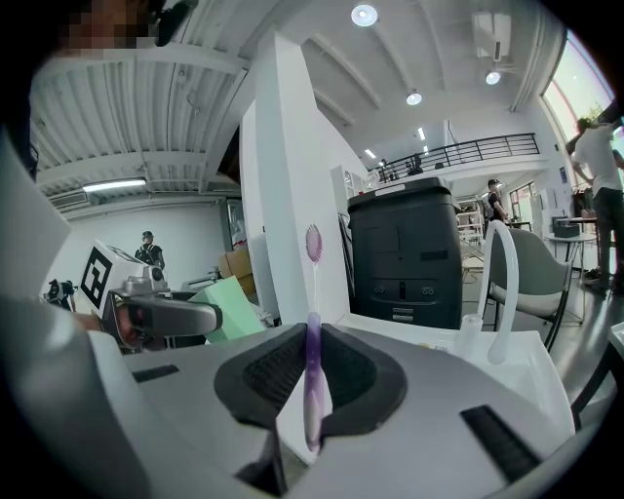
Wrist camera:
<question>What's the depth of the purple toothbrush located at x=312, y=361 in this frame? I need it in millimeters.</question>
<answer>~98 mm</answer>
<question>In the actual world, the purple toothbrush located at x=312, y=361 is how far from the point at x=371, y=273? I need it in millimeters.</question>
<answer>~681 mm</answer>
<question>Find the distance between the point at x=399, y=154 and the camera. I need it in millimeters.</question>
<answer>~4906 mm</answer>
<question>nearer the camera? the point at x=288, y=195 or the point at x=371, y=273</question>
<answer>The point at x=288, y=195</answer>
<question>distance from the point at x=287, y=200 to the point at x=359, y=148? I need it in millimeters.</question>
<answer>~6683 mm</answer>
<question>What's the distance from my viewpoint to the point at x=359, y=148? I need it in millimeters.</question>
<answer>~5334 mm</answer>
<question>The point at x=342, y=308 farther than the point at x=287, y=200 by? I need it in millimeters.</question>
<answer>~144 mm</answer>
